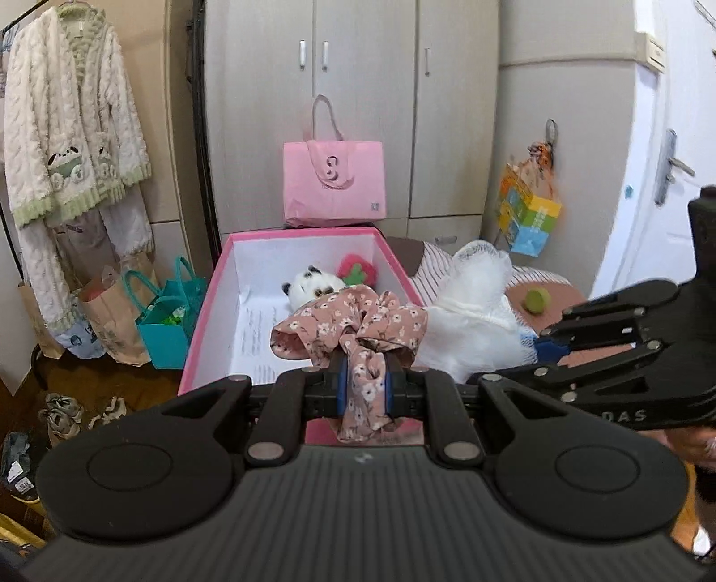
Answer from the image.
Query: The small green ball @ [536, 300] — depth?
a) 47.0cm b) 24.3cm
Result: a
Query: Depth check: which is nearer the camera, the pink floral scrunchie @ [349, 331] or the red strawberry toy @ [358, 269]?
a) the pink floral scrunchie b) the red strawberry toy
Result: a
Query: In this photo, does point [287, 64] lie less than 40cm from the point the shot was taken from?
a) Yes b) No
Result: b
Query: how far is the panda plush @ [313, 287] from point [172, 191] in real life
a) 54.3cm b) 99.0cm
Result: b
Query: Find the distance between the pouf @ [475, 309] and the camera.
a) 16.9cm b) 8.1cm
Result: a
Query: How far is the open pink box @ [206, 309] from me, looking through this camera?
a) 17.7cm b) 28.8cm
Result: b
